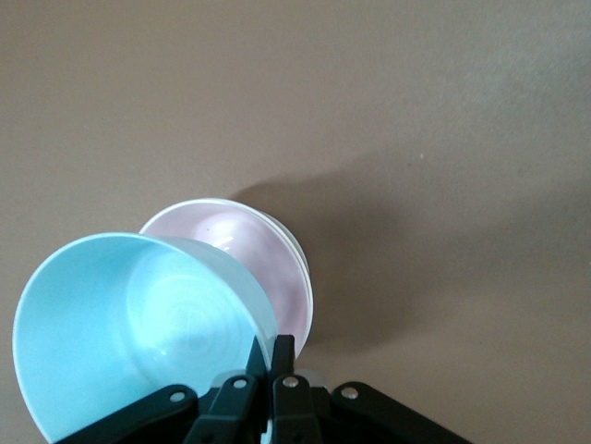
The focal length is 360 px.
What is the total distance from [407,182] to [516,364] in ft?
0.434

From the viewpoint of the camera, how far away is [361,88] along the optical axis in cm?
22.1

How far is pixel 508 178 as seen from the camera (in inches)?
8.19

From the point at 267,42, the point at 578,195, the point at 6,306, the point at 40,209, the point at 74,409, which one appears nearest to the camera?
the point at 74,409

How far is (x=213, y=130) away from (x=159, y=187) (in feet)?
0.195

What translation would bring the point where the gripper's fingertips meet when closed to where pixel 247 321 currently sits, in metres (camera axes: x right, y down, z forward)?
(-0.015, -0.010, 0.016)

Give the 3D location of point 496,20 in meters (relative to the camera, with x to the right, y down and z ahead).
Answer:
(0.111, -0.114, 0.198)

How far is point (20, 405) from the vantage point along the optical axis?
0.327 metres

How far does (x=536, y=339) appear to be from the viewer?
21.6cm

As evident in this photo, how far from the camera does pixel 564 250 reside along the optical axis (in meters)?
0.206

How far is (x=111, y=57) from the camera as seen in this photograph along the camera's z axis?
10.16 inches

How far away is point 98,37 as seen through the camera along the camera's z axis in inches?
10.17

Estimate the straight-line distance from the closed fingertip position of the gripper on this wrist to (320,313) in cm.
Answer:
8.6

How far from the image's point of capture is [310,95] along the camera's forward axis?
229 mm

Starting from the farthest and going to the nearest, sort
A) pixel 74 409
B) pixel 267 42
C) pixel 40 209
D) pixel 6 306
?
pixel 6 306 → pixel 40 209 → pixel 267 42 → pixel 74 409

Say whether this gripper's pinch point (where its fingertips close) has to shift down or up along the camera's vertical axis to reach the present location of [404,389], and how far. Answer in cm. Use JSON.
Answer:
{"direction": "down", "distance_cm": 5.3}

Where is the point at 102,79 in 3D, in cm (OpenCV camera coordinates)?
(-14.4, -10.7, 26.2)

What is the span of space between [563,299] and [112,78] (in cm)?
33.4

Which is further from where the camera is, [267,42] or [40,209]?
[40,209]

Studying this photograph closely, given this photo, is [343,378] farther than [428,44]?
Yes

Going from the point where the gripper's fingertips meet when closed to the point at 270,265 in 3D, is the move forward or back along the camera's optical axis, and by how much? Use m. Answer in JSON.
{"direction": "forward", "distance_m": 0.075}

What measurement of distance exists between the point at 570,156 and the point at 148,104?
27.1 cm

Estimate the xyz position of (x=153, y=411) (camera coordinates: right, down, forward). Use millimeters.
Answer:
(-41, 54, 102)

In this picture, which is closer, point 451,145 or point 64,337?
point 64,337

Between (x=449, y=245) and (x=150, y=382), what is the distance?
0.189 m

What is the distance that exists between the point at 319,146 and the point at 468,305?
138 mm

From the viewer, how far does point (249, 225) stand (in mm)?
239
